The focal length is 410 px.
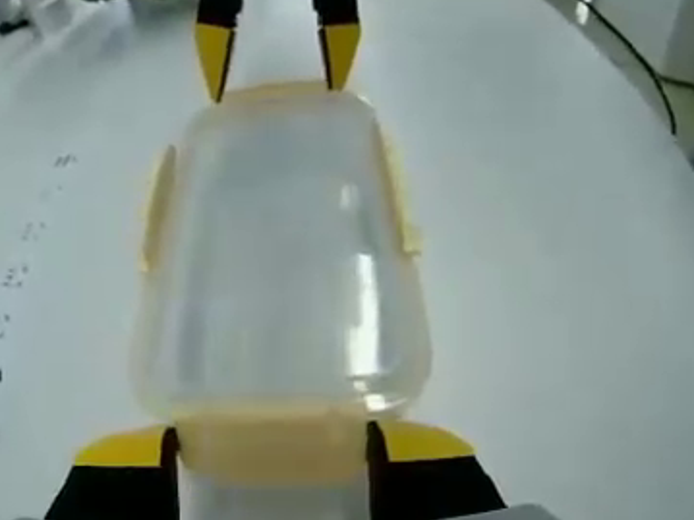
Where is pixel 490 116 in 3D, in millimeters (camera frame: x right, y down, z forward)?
(123, -115, 314)

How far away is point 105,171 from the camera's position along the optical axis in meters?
0.290

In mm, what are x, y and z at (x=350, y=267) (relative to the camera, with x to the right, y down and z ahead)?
(2, 4, 216)

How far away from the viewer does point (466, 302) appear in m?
0.223

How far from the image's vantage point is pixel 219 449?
10.7 centimetres

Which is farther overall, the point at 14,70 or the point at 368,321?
the point at 14,70

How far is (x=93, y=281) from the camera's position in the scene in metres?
0.231

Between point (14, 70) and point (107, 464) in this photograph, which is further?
point (14, 70)

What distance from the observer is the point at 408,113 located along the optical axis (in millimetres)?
316

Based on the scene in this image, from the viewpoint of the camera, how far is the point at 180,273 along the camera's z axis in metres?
0.210

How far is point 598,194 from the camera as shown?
0.267m

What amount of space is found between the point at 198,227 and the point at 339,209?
0.272 feet

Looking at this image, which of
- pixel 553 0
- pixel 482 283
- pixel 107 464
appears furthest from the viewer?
pixel 553 0

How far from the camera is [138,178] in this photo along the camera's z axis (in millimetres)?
283

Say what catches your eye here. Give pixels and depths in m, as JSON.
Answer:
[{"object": "white power strip", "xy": [10, 331], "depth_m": 0.207}, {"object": "wide white bench", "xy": [571, 273], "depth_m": 0.231}]

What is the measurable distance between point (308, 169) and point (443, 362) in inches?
5.49

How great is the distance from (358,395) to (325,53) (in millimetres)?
181

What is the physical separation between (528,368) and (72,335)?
265 millimetres
